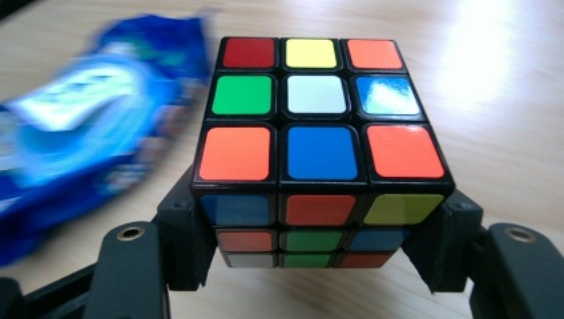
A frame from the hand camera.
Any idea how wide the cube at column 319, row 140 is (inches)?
2.2 in
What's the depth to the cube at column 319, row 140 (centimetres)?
6.9 cm
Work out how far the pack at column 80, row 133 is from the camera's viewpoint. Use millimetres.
173 mm
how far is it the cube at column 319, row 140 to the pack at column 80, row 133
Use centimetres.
16.7 cm
